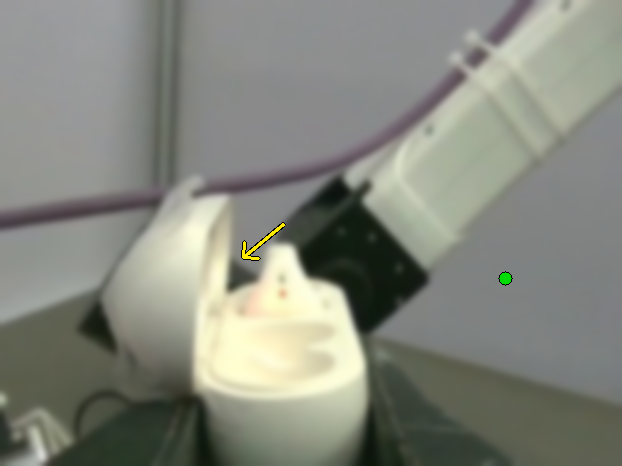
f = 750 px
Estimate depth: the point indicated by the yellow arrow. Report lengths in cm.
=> 102.6 centimeters
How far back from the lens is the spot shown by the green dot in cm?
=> 85.7 centimeters
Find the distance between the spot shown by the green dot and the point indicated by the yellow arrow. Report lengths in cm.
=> 35.5 centimeters
